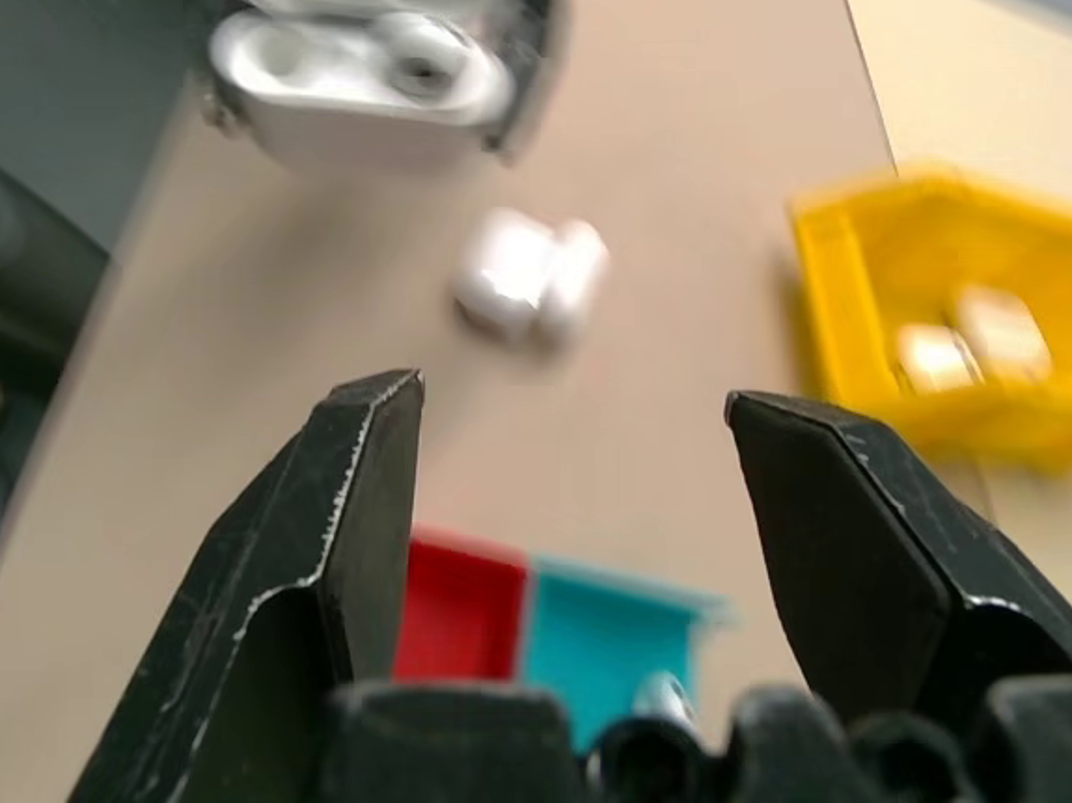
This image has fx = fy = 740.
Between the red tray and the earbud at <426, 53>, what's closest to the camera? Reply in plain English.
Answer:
Between the red tray and the earbud at <426, 53>, the one more in the foreground is the earbud.
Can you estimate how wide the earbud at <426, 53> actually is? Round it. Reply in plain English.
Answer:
The width of the earbud at <426, 53> is 2 centimeters.
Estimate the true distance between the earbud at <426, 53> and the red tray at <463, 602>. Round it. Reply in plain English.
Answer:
The distance separating the earbud at <426, 53> and the red tray at <463, 602> is roughly 17 centimeters.
